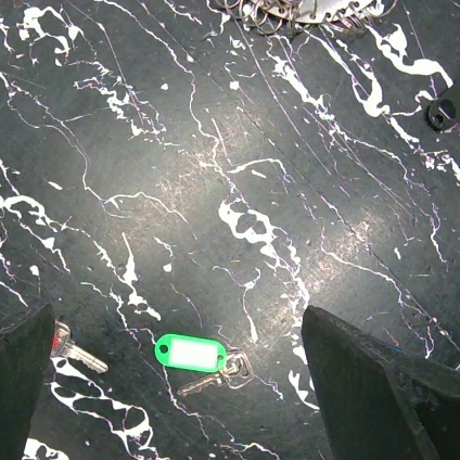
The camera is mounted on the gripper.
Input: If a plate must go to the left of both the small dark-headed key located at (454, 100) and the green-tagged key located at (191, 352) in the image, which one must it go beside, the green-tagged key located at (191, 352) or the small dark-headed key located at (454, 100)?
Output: the green-tagged key
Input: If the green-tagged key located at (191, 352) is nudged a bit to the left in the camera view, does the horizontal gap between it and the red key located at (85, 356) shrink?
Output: yes
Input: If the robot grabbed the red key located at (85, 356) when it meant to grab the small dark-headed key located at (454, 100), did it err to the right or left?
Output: left
